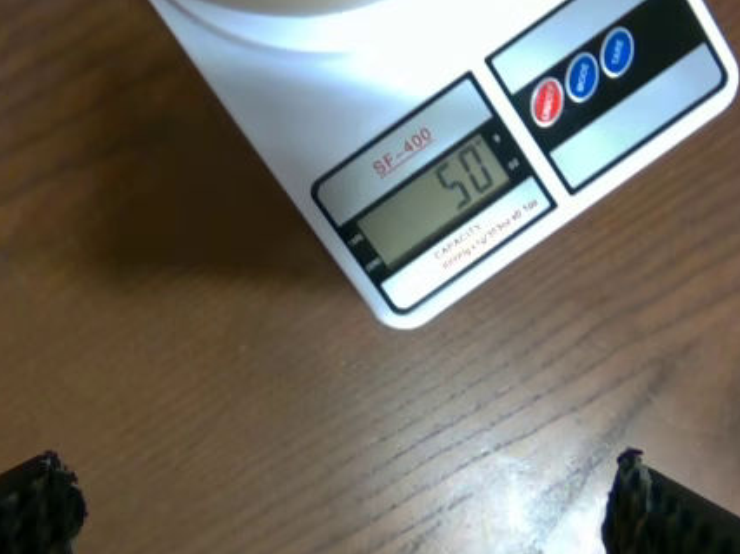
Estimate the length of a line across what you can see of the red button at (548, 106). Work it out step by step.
Physical size ≈ 1.6 cm
Opposite edges: (548, 79), (548, 125)
Apparent size = 125 - 79 = 46 px
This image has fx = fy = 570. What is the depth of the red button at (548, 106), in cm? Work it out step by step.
Distance from the camera = focal length · physical size / apparent size = 570 · 1.6 / 46 = 19.8 cm
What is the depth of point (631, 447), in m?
0.21
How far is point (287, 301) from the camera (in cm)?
21.5
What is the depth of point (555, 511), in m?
0.22
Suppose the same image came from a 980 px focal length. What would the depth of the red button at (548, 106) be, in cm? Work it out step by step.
Distance from the camera = focal length · physical size / apparent size = 980 · 1.6 / 46 = 34.1 cm
